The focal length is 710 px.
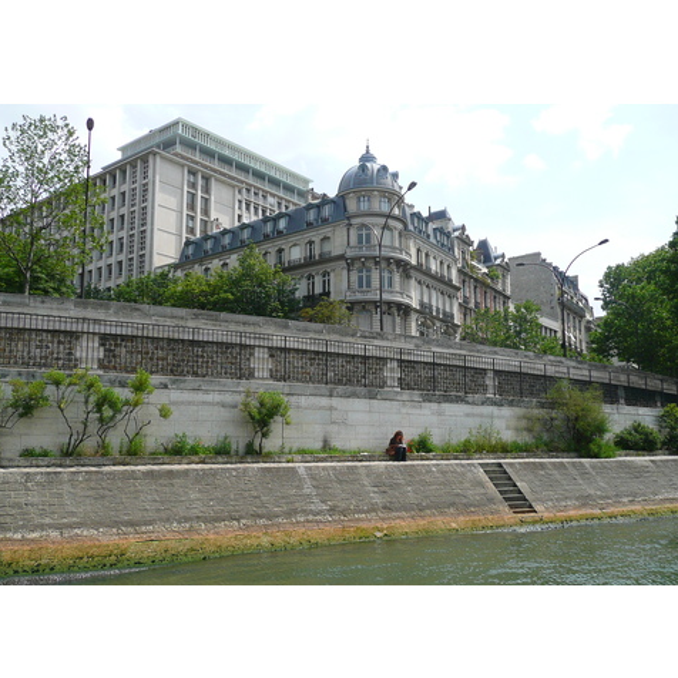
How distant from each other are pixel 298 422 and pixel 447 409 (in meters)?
6.09

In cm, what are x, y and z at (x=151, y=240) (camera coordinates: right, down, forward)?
(-1926, -1018, 7237)

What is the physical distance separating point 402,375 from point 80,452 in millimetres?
11685

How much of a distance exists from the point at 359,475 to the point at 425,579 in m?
6.00

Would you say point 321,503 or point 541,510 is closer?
point 321,503

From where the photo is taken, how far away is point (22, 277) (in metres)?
32.4

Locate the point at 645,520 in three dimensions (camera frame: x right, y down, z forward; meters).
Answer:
(9.55, 5.66, 22.35)

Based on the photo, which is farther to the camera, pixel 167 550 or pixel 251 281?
pixel 251 281

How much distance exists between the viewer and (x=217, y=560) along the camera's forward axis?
13.8 m

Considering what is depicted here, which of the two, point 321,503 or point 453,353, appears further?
point 453,353

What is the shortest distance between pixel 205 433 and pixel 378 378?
23.8ft

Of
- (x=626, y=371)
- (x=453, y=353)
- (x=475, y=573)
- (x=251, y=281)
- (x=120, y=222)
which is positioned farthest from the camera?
(x=120, y=222)

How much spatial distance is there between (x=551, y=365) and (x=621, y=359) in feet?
67.1

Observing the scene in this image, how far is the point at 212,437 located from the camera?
18.8m

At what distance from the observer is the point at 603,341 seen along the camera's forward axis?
48382 millimetres

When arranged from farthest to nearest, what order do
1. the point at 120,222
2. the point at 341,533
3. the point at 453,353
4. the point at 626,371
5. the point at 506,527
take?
the point at 120,222 > the point at 626,371 > the point at 453,353 > the point at 506,527 > the point at 341,533

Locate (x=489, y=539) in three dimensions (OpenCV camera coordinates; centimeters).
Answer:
(368, 491, 1750)

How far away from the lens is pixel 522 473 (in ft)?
73.0

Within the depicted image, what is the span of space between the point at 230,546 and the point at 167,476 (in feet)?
7.12

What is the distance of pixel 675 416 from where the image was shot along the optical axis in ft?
104

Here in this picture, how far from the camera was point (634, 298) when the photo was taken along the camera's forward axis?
152 ft

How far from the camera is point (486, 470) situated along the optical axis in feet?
71.1

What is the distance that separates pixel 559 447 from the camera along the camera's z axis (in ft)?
87.0
